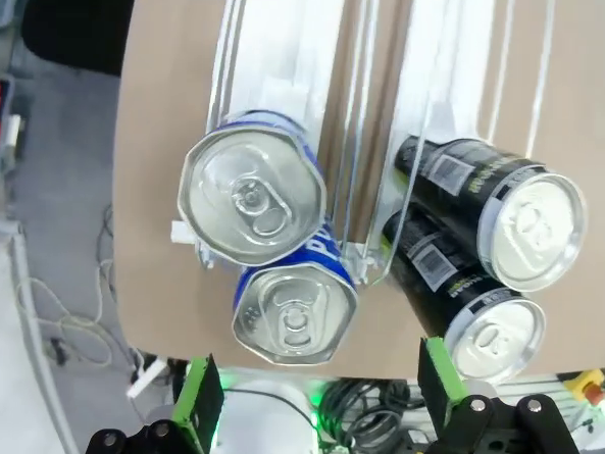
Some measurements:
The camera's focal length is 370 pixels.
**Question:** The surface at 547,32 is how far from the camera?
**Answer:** around 237 mm

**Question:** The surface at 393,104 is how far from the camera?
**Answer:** around 254 mm

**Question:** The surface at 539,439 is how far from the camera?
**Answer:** around 70 mm

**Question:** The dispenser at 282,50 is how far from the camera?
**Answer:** around 235 mm

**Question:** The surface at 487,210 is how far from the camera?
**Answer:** around 136 mm

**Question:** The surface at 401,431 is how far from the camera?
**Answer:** around 554 mm

